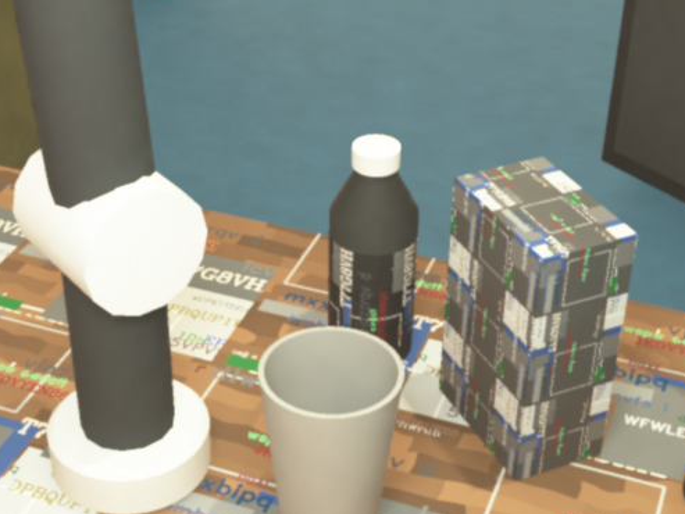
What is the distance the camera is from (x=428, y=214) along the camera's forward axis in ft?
7.43

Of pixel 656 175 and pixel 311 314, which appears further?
pixel 311 314

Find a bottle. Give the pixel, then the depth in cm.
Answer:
(374, 247), 83.3 cm

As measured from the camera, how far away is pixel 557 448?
80.0cm

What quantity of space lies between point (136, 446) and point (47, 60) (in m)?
0.25

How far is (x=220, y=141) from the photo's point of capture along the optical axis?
2.47 meters

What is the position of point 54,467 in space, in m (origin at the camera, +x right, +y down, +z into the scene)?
(-0.171, 0.126, 0.775)

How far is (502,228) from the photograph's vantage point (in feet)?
2.44

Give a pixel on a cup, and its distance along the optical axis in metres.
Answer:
(325, 448), 0.688 metres

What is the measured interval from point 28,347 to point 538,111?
5.984ft

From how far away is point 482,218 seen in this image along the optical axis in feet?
2.50

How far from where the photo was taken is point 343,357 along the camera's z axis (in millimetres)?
744

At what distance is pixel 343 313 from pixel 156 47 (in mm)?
2045

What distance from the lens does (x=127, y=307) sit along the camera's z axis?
0.69 m

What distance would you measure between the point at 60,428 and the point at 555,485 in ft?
0.98

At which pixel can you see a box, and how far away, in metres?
[532, 314], 0.733 metres

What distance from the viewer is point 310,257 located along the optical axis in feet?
3.28

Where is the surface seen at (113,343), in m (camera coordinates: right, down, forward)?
(-0.126, 0.048, 0.719)
